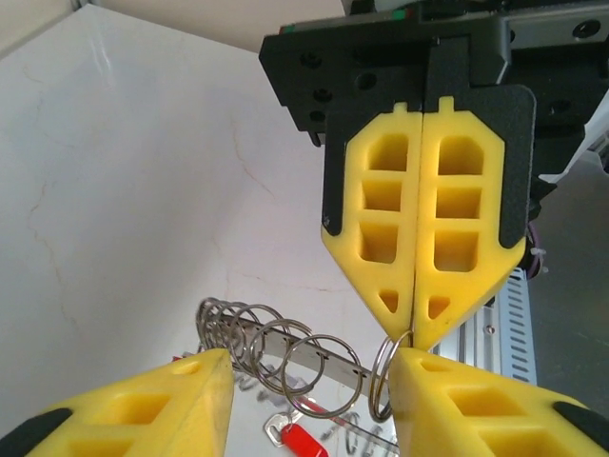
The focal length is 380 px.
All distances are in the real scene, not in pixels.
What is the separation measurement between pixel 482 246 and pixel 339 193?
3.9 centimetres

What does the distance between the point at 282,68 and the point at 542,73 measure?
8.0 cm

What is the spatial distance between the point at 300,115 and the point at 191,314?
31.1cm

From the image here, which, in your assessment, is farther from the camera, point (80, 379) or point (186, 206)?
point (186, 206)

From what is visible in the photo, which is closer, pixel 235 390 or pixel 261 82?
pixel 235 390

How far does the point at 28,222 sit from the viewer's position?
426mm

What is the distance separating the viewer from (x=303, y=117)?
0.452 feet

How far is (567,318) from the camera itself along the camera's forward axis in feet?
1.498

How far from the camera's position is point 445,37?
10.1cm

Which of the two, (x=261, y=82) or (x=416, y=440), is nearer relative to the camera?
(x=416, y=440)

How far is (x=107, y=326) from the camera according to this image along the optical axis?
0.373 meters

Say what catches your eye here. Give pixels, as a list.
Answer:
- pinched ring (383, 376)

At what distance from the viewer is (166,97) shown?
1.934ft

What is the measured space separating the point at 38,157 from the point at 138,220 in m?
0.171

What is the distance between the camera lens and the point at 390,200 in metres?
0.103

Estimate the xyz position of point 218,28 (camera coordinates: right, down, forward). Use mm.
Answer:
(-166, -383, 713)

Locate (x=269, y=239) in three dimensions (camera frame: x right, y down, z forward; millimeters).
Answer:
(-43, 14, 462)

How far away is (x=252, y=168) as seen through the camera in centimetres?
52.8
